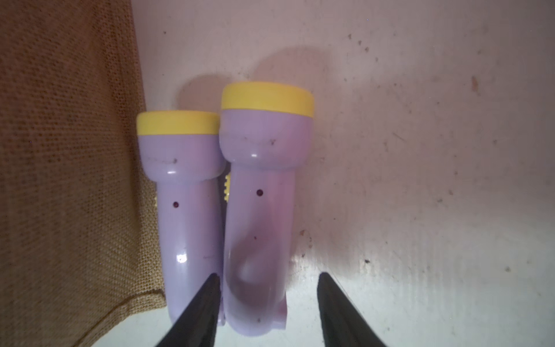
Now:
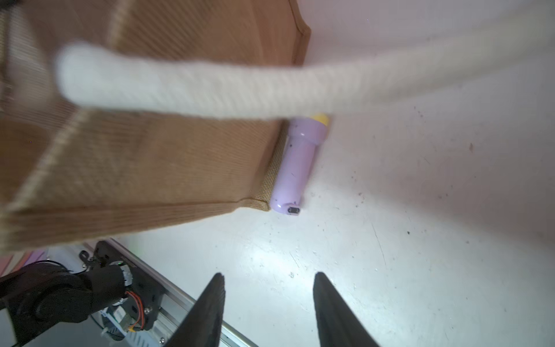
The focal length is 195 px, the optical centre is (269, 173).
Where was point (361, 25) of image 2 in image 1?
out of view
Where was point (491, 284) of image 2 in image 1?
out of view
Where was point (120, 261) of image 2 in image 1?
out of view
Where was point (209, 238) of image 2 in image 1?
out of view
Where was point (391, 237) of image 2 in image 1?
[374, 291]
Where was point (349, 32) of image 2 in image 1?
out of view
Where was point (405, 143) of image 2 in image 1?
[352, 107]
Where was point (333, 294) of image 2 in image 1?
on the gripper
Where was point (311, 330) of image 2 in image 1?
out of view
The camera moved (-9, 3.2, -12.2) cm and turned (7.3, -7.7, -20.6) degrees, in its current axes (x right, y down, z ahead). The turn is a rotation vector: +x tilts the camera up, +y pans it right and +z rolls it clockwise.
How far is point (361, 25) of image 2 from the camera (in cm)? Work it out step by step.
Same point in image 1: out of view, so can't triangulate
Depth ~ 26.2 cm
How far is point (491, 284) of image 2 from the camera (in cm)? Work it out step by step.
Same point in image 1: out of view, so can't triangulate
Depth ~ 18.5 cm
